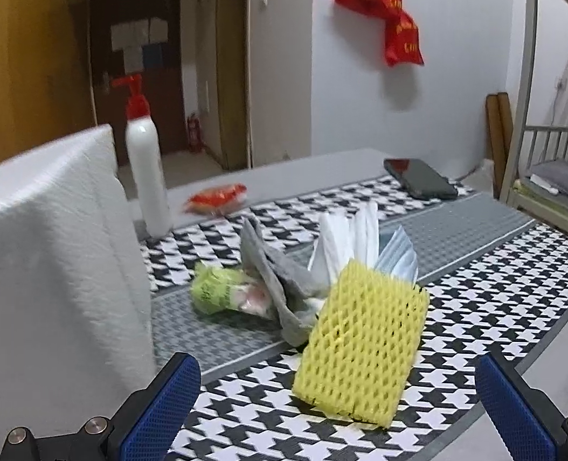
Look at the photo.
The depth offset of the pump bottle near [146, 174] relative to the green packet near [216, 290] is 11 centimeters.
The image puts the grey sock near [275, 281] at a depth of 23 centimeters.
The point at [491, 175] has a depth from the camera of 194 centimeters.
By my estimate, the point at [520, 112] is 106 centimeters from the camera.
For the houndstooth cloth near [248, 454] versus the phone near [421, 177], closer to the camera is the houndstooth cloth.
By my estimate, the point at [192, 105] is 359 centimeters from the camera.
Taking the point at [387, 216] as the reference, the point at [108, 112] is farther away by 277 centimeters.
